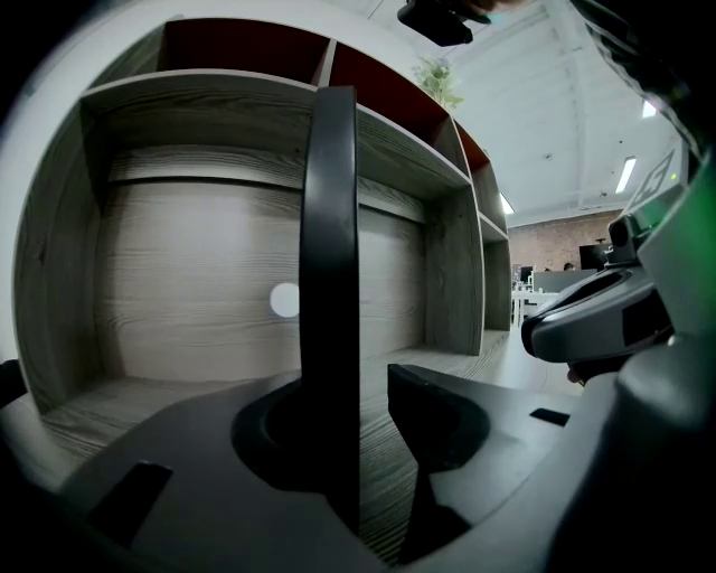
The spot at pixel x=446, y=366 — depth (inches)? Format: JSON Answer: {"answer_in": 9.9}
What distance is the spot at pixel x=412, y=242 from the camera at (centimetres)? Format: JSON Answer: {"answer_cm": 38.1}
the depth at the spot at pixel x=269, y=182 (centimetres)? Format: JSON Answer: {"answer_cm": 21.6}
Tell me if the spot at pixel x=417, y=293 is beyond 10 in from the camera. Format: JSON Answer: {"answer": true}
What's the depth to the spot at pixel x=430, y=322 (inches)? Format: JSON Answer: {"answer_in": 15.1}
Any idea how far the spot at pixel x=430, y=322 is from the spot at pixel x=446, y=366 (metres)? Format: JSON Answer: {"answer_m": 0.142}
